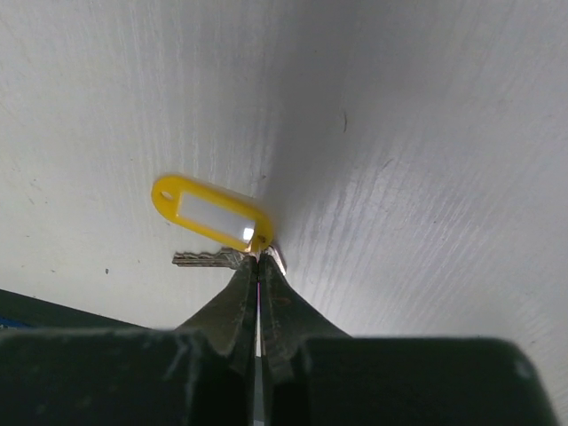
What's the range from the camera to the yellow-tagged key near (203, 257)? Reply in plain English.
The photo places the yellow-tagged key near (203, 257) at a depth of 0.166m.

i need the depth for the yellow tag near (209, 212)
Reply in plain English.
From the viewpoint of this photo, the yellow tag near (209, 212) is 0.142m away.

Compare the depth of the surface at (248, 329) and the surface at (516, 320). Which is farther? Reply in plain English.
Checking the surface at (248, 329) against the surface at (516, 320), the farther from the camera turns out to be the surface at (516, 320).

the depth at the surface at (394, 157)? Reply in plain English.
The camera is separated from the surface at (394, 157) by 0.113m.

